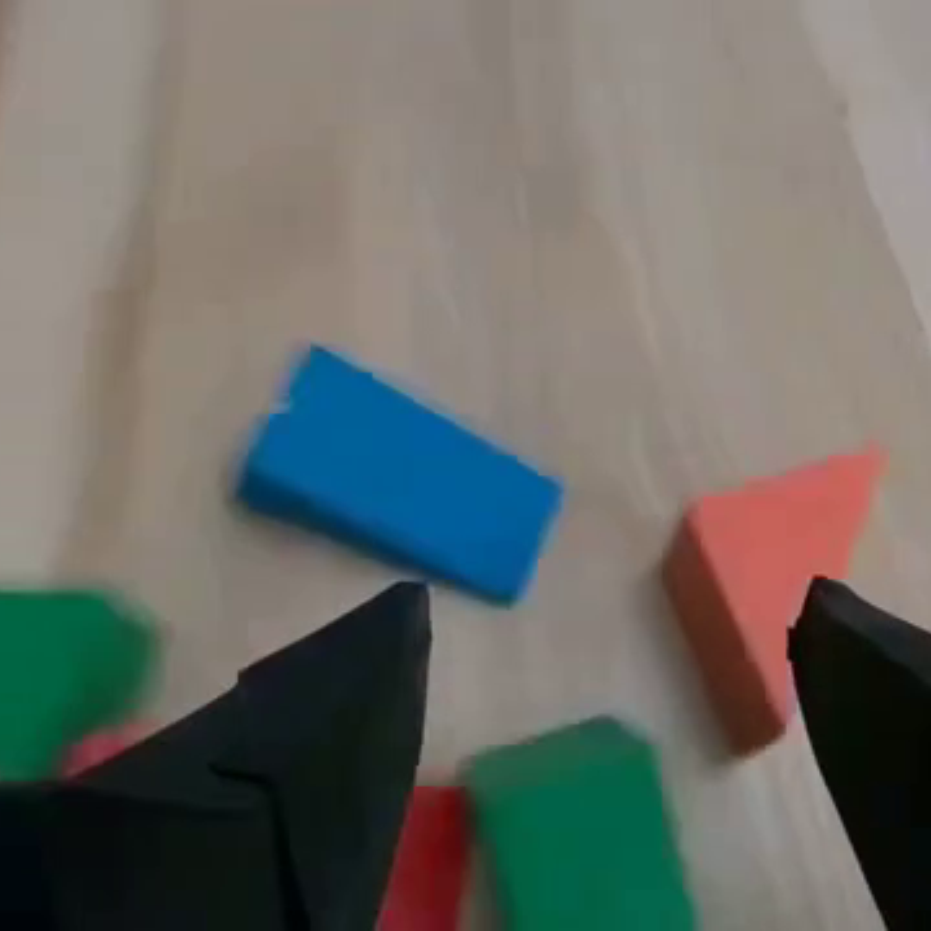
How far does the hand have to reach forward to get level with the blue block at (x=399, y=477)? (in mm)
48mm
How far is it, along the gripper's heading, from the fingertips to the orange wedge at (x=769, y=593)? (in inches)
1.3in
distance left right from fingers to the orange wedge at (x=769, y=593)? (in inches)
right: 1.1in
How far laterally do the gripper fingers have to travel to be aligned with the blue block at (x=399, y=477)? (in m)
left: 0.037m
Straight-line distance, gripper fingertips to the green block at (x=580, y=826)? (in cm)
3.7cm
